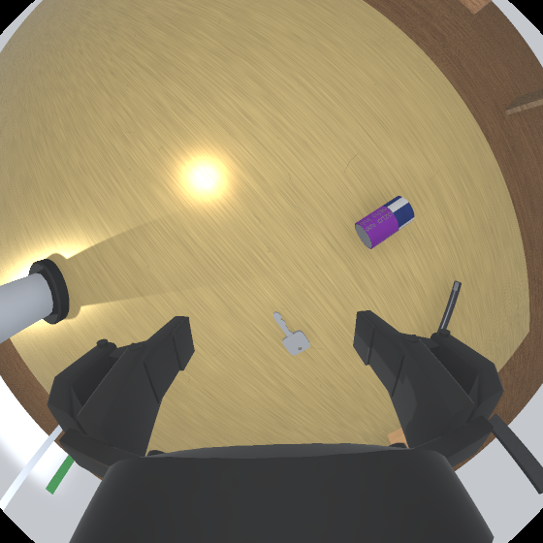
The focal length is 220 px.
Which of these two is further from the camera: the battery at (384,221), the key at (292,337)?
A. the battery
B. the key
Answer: B.
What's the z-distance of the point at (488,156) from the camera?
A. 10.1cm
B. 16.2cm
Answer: B.
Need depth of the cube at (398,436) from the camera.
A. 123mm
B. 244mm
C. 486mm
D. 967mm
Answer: B.
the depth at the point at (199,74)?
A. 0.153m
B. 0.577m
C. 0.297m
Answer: A.
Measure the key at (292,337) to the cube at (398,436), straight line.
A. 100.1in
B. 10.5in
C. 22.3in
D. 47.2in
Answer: B.
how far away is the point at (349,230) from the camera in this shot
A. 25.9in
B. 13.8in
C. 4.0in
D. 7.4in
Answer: D.
